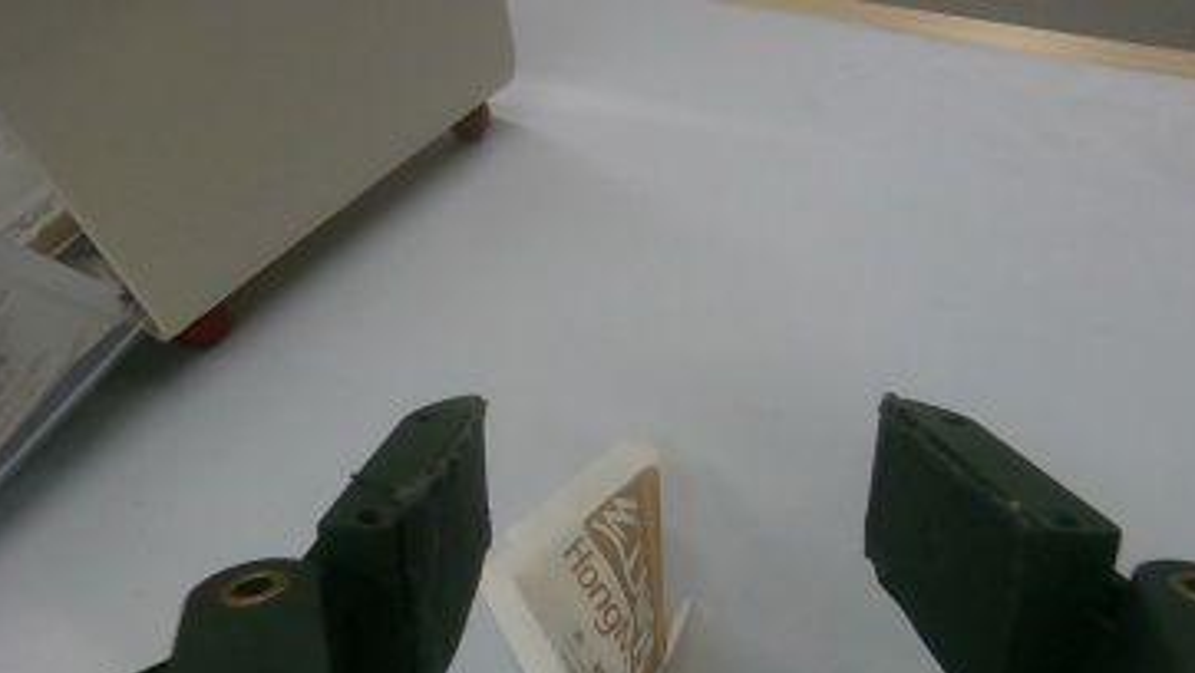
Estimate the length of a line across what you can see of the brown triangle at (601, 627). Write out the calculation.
True span ≈ 3.7 cm
Endpoints: (513, 650), (689, 606)
Span in pixels = √((689 - 513)² + (650 - 606)²) = 181 px
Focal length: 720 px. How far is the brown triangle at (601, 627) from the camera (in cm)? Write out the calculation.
Depth = focal length · true span / span in pixels = 720 · 3.7 / 181 = 14.7 cm
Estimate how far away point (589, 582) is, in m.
0.14
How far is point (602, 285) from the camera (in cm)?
21.4
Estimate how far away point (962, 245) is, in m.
0.22
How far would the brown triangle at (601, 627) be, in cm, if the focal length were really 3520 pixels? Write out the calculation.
Depth = focal length · true span / span in pixels = 3520 · 3.7 / 181 = 72.0 cm
